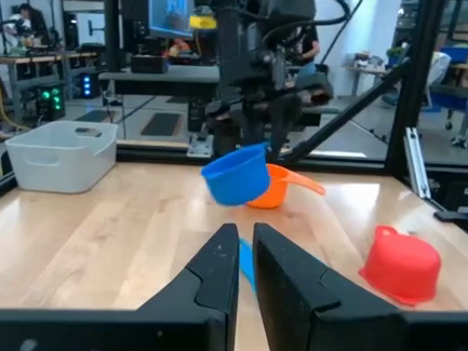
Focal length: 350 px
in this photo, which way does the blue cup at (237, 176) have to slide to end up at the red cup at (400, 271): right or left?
right
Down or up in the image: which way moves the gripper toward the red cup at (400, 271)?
down
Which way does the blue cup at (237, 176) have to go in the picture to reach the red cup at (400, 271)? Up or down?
down
